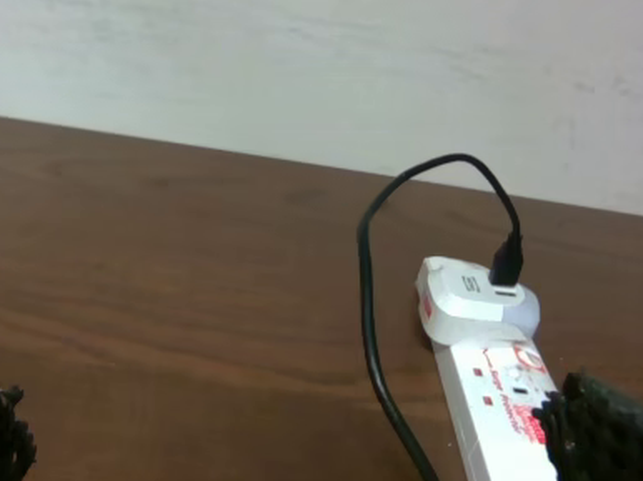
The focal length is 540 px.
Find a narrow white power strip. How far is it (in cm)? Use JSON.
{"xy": [480, 318], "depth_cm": 34.2}
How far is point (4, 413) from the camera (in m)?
0.091
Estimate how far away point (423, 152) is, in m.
0.613
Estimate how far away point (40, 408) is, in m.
0.293
